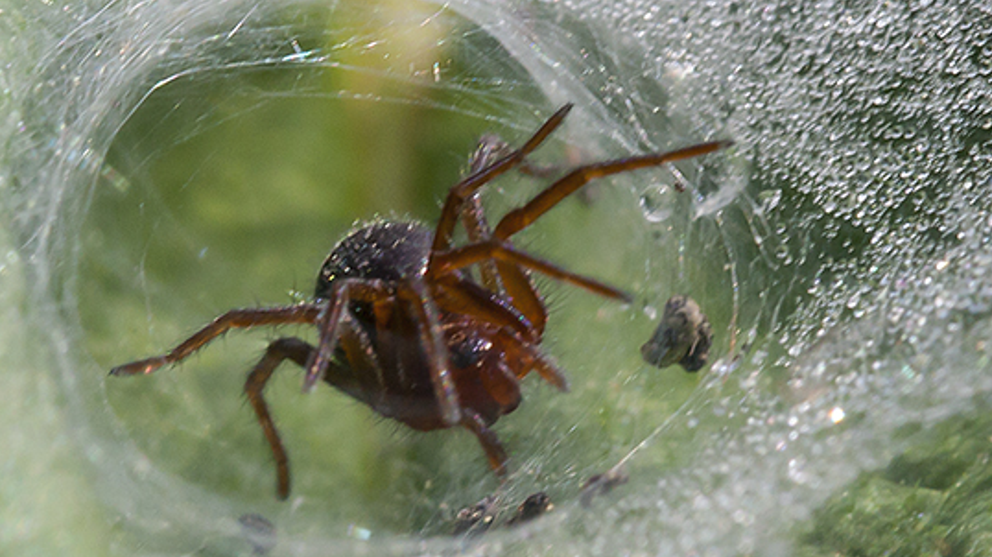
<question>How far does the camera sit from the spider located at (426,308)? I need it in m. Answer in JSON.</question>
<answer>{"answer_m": 0.038}</answer>
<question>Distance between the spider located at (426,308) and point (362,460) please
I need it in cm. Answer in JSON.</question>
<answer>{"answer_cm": 0.5}</answer>
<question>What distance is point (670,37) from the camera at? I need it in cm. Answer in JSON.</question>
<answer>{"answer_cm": 3.8}</answer>
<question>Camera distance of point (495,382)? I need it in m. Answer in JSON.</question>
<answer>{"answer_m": 0.039}</answer>
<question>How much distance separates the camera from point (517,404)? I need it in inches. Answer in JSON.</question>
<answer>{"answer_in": 1.6}</answer>
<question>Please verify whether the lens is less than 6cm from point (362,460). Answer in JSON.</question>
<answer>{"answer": true}</answer>
